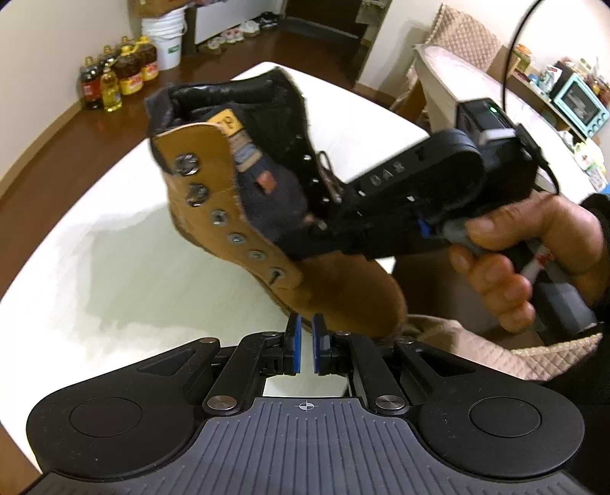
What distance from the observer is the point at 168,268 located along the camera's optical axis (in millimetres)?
267

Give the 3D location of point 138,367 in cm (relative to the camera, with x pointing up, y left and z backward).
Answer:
(-3.4, 4.9, -6.8)

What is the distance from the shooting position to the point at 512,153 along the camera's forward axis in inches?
4.51

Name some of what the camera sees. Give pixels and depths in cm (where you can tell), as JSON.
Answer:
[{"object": "white bucket", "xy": [165, 39], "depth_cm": 123.9}, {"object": "dark mesh tongue", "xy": [266, 198]}, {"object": "tan boot", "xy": [244, 213]}, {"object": "white table", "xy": [114, 236], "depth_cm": 26.5}]

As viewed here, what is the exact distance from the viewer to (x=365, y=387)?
65 millimetres

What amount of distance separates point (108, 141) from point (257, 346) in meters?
1.54

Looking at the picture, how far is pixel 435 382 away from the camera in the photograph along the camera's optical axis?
62 mm

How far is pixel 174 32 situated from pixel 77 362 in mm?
1925

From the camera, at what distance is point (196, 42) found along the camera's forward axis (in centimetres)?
152.2

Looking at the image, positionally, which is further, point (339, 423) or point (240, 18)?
point (240, 18)

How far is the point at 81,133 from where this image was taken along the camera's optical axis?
1.09 m

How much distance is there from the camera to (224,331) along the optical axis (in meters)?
0.25

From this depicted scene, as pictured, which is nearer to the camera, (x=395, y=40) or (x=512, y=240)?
(x=512, y=240)

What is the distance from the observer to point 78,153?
103.2 centimetres

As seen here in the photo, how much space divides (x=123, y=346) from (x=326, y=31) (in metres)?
3.25

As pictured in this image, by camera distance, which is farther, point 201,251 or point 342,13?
point 342,13

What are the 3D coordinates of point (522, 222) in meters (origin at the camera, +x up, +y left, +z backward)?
(0.015, -0.108, -0.111)

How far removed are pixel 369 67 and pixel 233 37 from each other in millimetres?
1152
